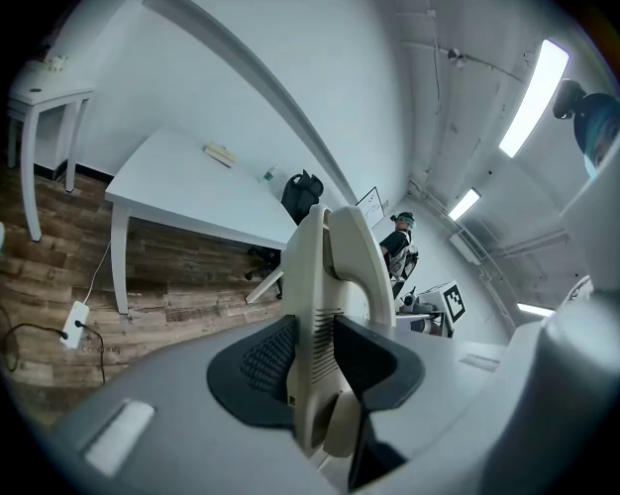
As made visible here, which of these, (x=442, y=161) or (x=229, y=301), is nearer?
(x=229, y=301)

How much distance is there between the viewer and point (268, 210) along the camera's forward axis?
92.1 cm

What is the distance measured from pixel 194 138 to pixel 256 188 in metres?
0.622

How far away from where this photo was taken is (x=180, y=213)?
1.141 ft

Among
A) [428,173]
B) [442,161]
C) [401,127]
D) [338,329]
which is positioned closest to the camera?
[338,329]

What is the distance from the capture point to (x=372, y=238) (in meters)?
0.110

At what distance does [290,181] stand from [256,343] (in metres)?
1.313

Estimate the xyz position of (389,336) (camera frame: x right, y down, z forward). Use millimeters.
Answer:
(45, 51, 72)

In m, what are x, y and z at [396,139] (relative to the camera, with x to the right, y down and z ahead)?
(1.458, -1.844, 1.982)

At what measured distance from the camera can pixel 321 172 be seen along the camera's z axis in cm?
198.8

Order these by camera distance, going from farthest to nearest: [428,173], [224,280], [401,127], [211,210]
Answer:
[428,173]
[401,127]
[224,280]
[211,210]

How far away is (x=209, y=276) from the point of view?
108.2 centimetres

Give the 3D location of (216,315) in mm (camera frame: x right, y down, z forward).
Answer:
(-665, 481, 912)

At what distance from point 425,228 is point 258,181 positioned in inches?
176.25

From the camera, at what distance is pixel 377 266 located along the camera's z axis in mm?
105

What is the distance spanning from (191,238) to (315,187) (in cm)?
135.4

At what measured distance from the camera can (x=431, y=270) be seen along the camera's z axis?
3.395m

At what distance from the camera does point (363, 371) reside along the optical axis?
0.072 m

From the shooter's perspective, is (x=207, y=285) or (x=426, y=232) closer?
(x=207, y=285)

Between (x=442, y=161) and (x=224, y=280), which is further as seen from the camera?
(x=442, y=161)

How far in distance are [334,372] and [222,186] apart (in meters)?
0.829

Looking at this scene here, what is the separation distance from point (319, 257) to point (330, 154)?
2.004 meters

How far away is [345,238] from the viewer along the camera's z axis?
0.374ft
